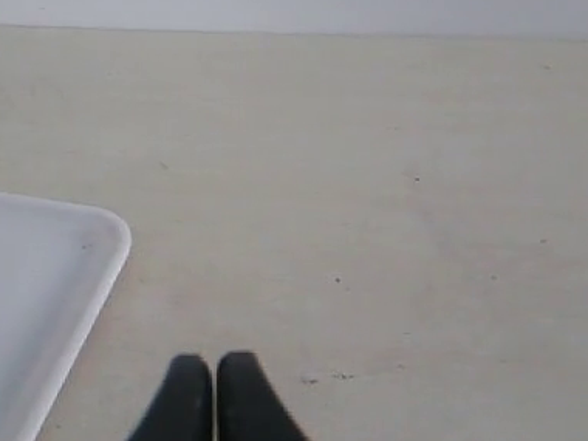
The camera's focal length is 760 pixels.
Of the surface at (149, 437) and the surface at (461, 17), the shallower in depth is the surface at (149, 437).
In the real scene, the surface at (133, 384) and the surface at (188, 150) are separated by 8 inches, point to point.
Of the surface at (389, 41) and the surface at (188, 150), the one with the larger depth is the surface at (389, 41).
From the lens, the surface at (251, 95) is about 23 inches away.
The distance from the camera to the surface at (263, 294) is 15 inches.
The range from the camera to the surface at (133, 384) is 13 inches.
